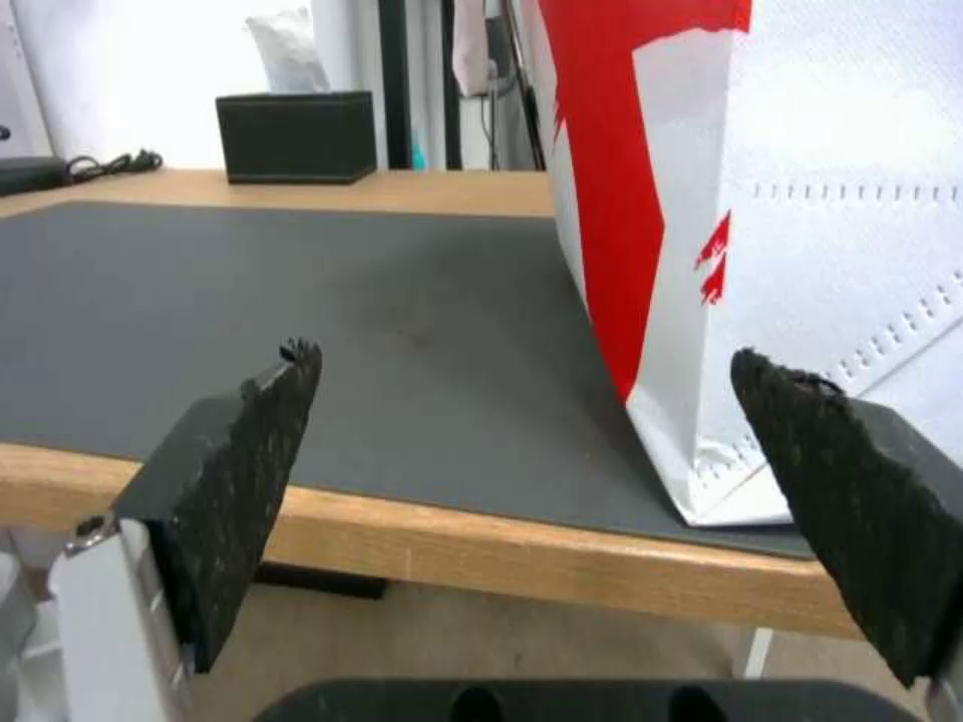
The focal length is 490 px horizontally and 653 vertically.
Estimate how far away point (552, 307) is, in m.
0.367
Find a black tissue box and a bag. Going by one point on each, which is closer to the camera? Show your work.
Black tissue box: at (279, 138), depth: about 71.3 cm
Bag: at (753, 158), depth: about 16.0 cm
Comparison: 16.0 < 71.3
Closer: bag
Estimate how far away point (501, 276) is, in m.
0.420
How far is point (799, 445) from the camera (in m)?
0.099
